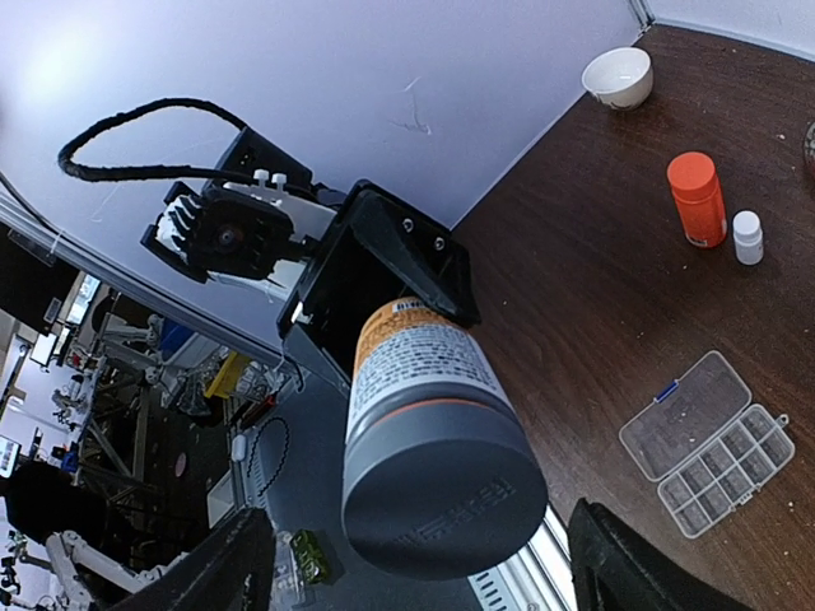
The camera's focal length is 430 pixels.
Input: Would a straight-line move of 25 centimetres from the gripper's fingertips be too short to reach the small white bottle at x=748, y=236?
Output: yes
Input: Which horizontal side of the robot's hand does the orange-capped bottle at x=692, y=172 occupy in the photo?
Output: right
